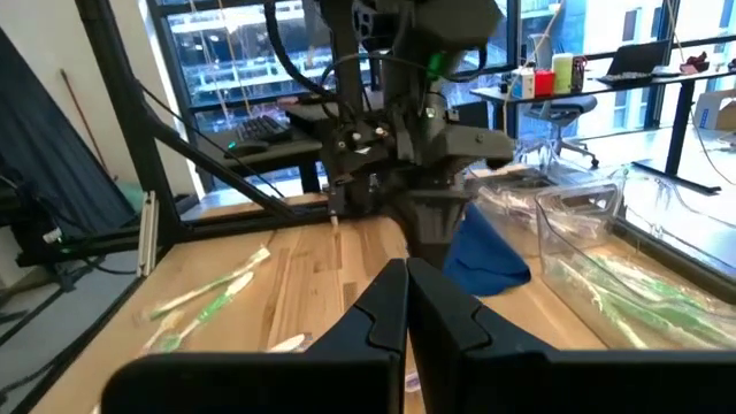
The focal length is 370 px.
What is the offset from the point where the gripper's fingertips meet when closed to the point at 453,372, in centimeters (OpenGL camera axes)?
(0.3, -0.9, 4.7)

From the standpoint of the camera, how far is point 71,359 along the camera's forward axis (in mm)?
425

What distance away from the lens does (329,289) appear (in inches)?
19.85

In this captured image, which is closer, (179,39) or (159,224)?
(159,224)

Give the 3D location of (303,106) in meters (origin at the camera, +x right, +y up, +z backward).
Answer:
(-0.250, 0.344, -1.285)

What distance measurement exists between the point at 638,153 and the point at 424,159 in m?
3.816

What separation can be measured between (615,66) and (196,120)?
3.428 metres

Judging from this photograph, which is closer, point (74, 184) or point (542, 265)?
point (542, 265)

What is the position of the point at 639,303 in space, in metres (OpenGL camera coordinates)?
(0.275, -0.101, -0.385)

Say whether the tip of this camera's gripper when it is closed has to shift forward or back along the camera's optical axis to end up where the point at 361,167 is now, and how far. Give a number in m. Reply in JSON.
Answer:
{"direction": "forward", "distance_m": 0.175}

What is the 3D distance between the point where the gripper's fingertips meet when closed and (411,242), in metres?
0.197

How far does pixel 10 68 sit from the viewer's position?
2.309m

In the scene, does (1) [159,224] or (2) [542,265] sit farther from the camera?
(1) [159,224]

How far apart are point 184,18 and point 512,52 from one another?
297.1 centimetres

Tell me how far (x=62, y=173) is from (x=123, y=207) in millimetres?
595

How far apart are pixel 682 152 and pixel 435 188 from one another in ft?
12.225

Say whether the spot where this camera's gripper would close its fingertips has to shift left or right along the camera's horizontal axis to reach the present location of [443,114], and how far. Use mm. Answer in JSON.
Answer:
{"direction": "right", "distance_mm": 45}

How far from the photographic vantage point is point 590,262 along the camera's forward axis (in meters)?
0.455

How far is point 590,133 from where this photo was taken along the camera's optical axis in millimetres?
3678

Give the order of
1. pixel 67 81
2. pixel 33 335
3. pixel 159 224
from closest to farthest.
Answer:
pixel 159 224 < pixel 33 335 < pixel 67 81

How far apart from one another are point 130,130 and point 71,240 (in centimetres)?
28.6

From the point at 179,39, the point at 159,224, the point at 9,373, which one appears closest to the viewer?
the point at 159,224

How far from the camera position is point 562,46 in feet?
11.693

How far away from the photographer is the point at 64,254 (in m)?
0.692

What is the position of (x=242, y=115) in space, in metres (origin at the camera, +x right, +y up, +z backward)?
(-1.267, 0.861, -3.532)

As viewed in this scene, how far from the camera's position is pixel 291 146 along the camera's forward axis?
107.7 centimetres

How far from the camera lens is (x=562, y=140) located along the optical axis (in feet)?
11.531
